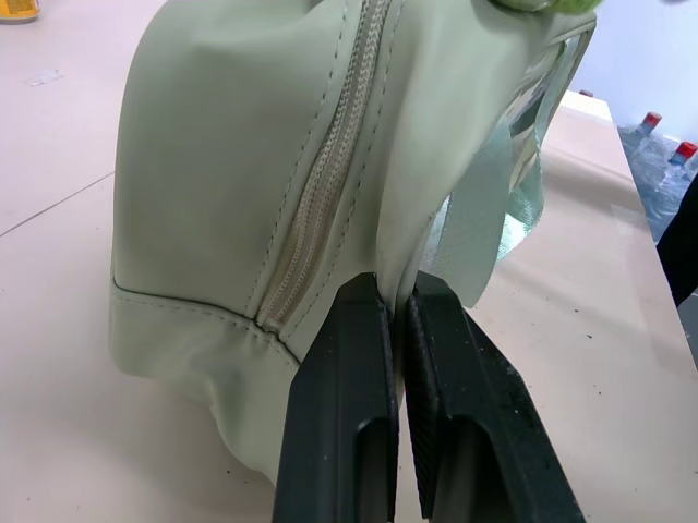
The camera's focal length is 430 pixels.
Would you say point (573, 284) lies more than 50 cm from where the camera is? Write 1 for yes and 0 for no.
0
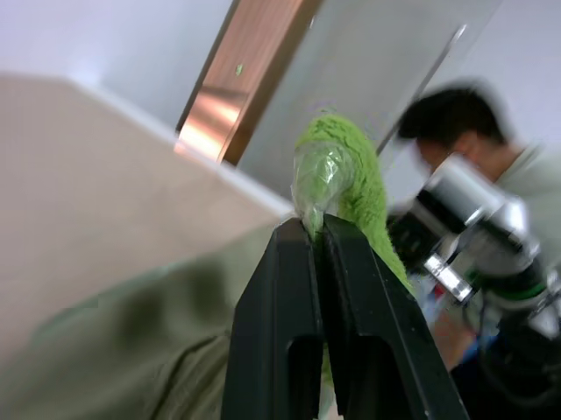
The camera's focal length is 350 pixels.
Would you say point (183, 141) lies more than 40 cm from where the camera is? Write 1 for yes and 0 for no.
1
